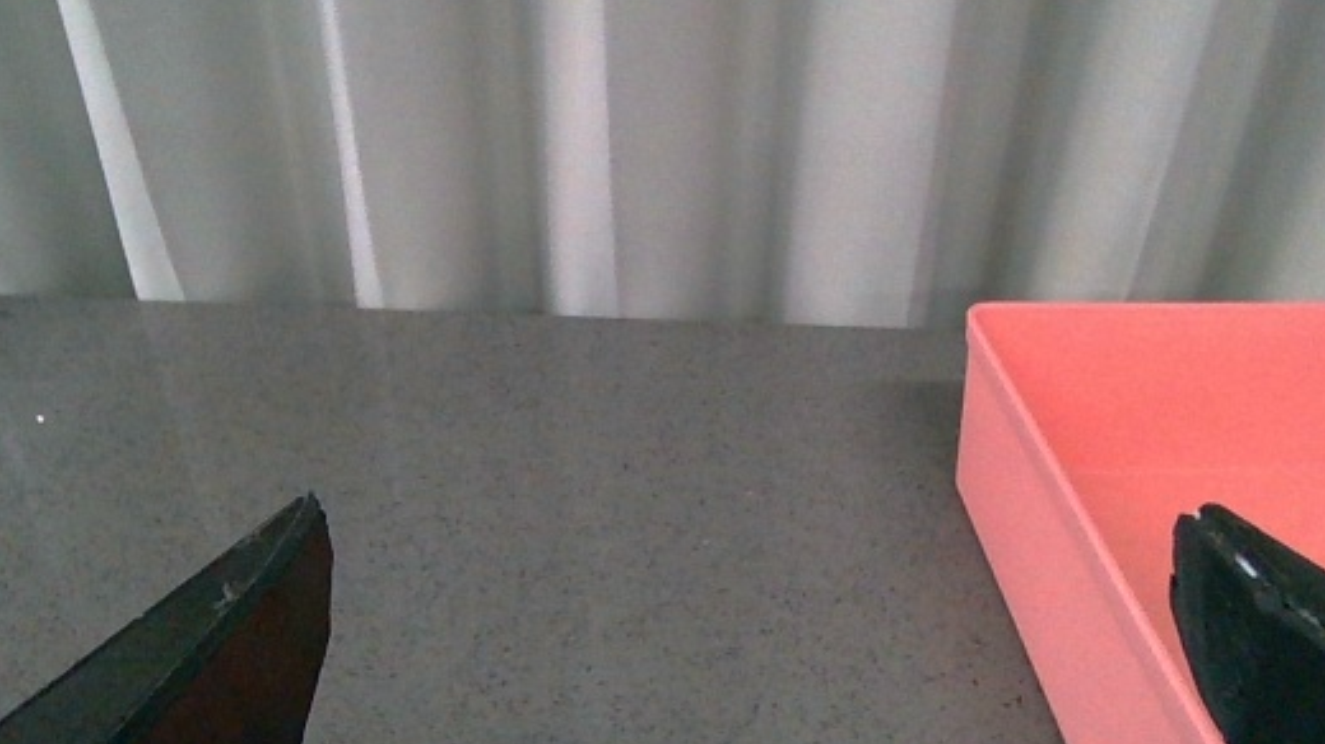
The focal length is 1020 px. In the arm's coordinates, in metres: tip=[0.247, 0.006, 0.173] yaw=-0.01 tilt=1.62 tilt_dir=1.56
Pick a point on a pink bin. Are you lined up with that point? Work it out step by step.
Pink bin: pixel (1084, 648)
Spot straight below the gripper: below the picture
Gap right in the picture ≈ 0.151 m
Gap up in the picture ≈ 0.200 m
Picture right, in the arm's axes = (cos(yaw), sin(yaw)) = (cos(-0.01), sin(-0.01)) = (1.000, -0.010)
Picture up, in the arm's axes = (-sin(yaw), cos(yaw)) = (0.010, 1.000)
Move = gap right × picture right + gap up × picture up = 0.151 × (1.000, -0.010) + 0.200 × (0.010, 1.000) = (0.153, 0.198) m
Goal = tip + move = (0.247, 0.006) + (0.153, 0.198) = (0.400, 0.204) m
Length of the move = √(0.153² + 0.198²) = 0.250 m
Lined up (within 0.02 m)? 0.250 ≥ 0.02, so no
